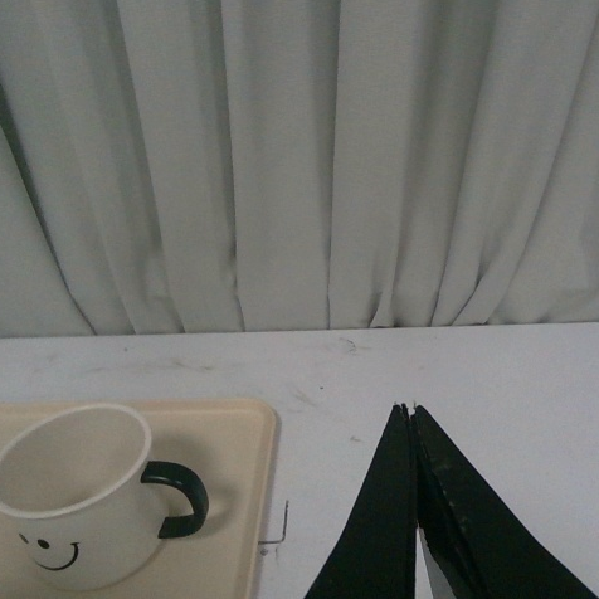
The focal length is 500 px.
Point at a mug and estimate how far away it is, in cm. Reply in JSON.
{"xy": [118, 520], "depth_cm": 30.3}
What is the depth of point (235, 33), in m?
0.389
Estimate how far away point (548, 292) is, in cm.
57.7
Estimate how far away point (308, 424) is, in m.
0.469
